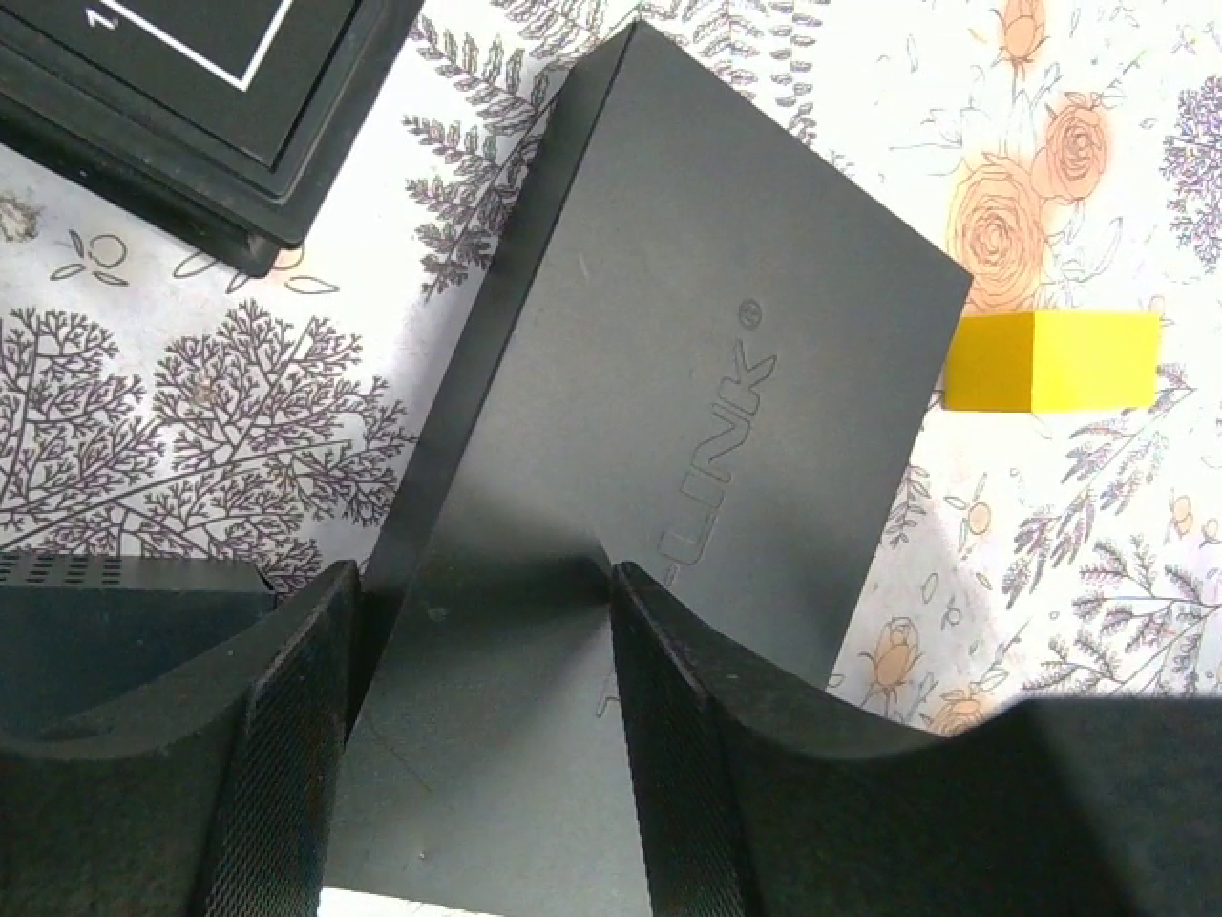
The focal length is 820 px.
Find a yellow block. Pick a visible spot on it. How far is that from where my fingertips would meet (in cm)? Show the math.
Where the fingertips would meet: pixel (488, 571), depth ≈ 14.9 cm
Yellow block: pixel (1033, 362), depth ≈ 19.6 cm
Forward = object depth − fingertip depth = 19.6 − 14.9 = 4.7 cm
Right of the fingertips ≈ 13.1 cm
Down from the fingertips ≈ -4.4 cm
Straight-line distance = √(forward² + right² + down²) = √(4.7² + 13.1² + (-4.4)²) = 14.6 cm
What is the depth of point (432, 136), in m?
0.156
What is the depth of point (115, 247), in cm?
13.6
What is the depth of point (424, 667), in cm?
13.9
